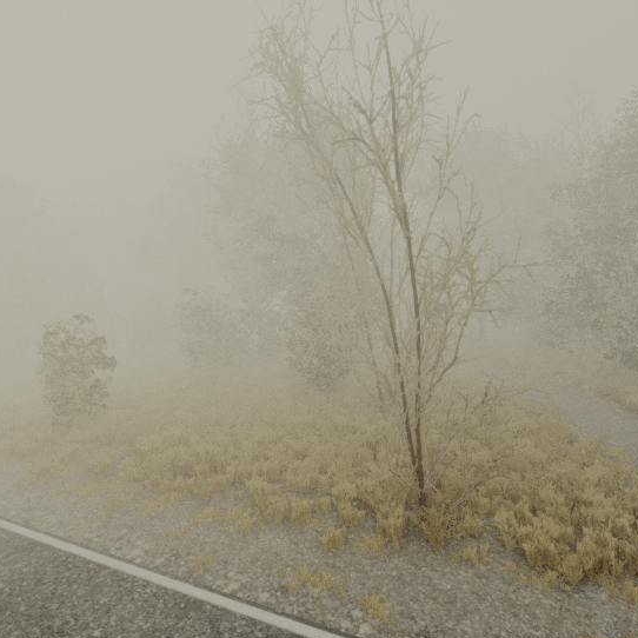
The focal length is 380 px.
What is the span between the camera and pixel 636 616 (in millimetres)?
4974

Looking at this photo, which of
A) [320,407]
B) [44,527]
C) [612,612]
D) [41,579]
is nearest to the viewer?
[612,612]

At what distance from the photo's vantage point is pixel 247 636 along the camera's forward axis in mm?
4618

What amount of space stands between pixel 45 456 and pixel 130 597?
717 centimetres

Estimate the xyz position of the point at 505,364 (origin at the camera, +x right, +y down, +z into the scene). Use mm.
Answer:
(10623, 2574, 21710)

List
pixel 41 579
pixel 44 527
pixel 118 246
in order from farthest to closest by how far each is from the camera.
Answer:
pixel 118 246 → pixel 44 527 → pixel 41 579

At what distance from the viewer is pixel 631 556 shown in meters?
5.79

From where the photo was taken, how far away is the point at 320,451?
10.1 m

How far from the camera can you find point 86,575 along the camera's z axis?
5.70 m

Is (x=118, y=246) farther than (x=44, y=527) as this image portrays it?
Yes

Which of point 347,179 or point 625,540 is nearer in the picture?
point 625,540

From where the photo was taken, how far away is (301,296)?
17674mm

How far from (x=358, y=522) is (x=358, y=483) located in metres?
0.95

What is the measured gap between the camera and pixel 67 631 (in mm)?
4690

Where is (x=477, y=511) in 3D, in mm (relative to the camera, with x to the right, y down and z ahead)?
(3102, 3777, 7532)

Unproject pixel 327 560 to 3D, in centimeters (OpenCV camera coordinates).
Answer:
(13, 387, 613)

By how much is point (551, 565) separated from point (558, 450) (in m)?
4.93

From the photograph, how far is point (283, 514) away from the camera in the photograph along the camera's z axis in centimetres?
741

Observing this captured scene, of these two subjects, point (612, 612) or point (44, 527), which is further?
point (44, 527)

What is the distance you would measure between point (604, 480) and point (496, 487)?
2.42 metres

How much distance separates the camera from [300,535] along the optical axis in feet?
22.3

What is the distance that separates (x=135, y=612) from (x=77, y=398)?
8870mm

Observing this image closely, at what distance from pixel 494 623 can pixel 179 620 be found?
402 cm
